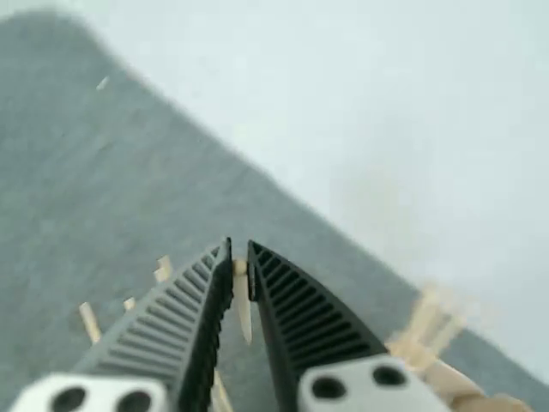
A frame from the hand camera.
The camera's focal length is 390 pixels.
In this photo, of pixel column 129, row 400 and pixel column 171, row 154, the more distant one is pixel column 171, row 154.
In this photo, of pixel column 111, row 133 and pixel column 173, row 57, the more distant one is pixel column 173, row 57.
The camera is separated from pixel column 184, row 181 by 43.5cm.
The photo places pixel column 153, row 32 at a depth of 47.5cm.
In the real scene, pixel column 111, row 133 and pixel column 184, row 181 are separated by 9.0cm, point to point.
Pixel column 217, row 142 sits 47.4cm from the camera.
